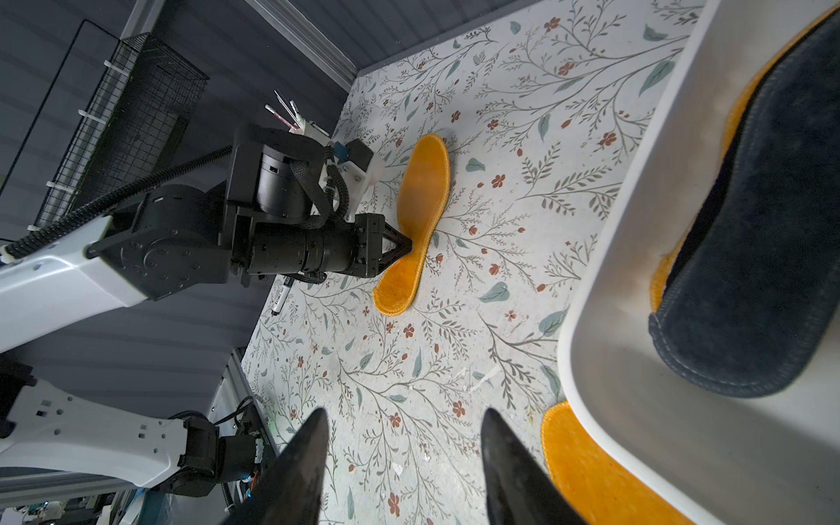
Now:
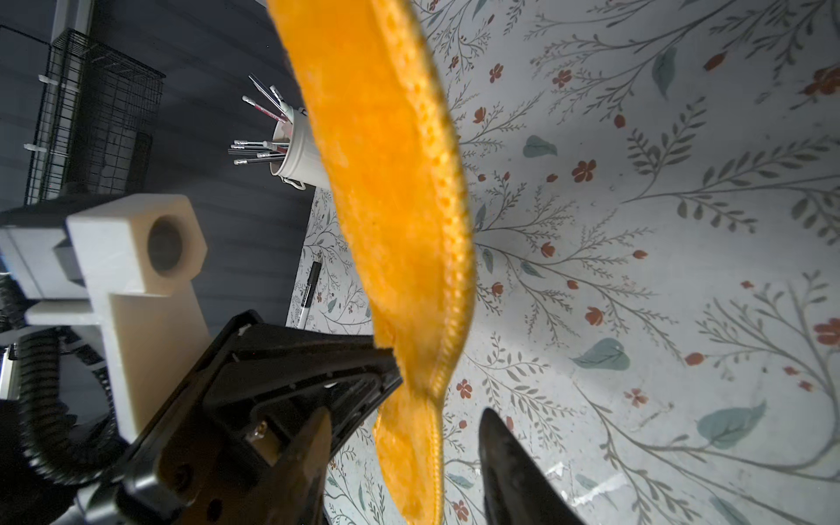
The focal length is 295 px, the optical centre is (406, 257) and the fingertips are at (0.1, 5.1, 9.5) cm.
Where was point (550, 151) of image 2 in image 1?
[481, 168]
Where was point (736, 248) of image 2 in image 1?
[565, 224]
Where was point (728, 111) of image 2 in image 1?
[569, 150]
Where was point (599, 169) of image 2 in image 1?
[506, 180]
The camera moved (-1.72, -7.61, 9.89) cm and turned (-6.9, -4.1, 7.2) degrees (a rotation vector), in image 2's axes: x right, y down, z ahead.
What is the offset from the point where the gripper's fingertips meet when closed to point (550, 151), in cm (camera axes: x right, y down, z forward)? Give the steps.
In image 1: (481, 168)
Lens distortion: small
Corrected for the turn = (481, 168) rotated by (6.9, 4.1, -7.2) degrees = (493, 114)
Shift in x = 493 − 550 = -57 px
Pixels from centre = 493 − 406 = 87 px
Depth = (focal length × move right − pixels from centre × move ahead) ÷ shift = (295 × (-1.72) − 87 × 9.89) ÷ (-57) = (-507.4 − 860.43) ÷ (-57) = -1367.83 ÷ (-57) = 24.0 cm
Right of the camera ≈ 11.7 cm
Down from the camera ≈ -8.1 cm
From the fingertips = (right, down, depth) − fingertips = (11.7, -8.1, 24.0) − (0.1, 5.1, 9.5) = (11.6, -13.2, 14.5) cm
Between the fingers? no
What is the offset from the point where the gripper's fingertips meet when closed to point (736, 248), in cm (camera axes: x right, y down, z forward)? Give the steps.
In image 1: (565, 224)
Lens distortion: small
Corrected for the turn = (565, 224) rotated by (6.9, 4.1, -7.2) degrees = (590, 163)
Shift in x = 590 − 736 = -146 px
Pixels from centre = 590 − 406 = 184 px
Depth = (focal length × move right − pixels from centre × move ahead) ÷ shift = (295 × (-1.72) − 184 × 9.89) ÷ (-146) = (-507.4 − 1819.76) ÷ (-146) = -2327.16 ÷ (-146) = 15.9 cm
Right of the camera = (x − centre x) × depth ÷ focal length = (736 − 406) × 15.9 ÷ 295 = 17.8 cm
Down from the camera = (y − centre y) × depth ÷ focal length = (248 − 257) × 15.9 ÷ 295 = -0.5 cm
From the fingertips = (right, down, depth) − fingertips = (17.8, -0.5, 15.9) − (0.1, 5.1, 9.5) = (17.7, -5.6, 6.4) cm
Between the fingers? no
